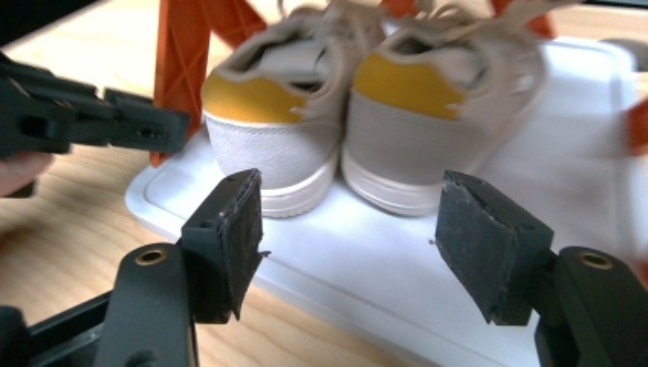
Q: Would you say the bottom board at 382,259 sits under 0.3 m away from the camera? Write 1 for yes and 0 for no.
A: 1
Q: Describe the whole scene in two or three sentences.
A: A pair of light-coloured shoes with yellow heel patches sits on a white board, with orange parts around it, on a light wood-grain surface. Two dark gripper fingers reach in from the bottom of the frame. Another black gripper-like device comes in from the left, with part of a hand visible at the edge.
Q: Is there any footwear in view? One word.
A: Yes
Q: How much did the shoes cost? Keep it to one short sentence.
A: I can't tell the price of the shoes from a photo.
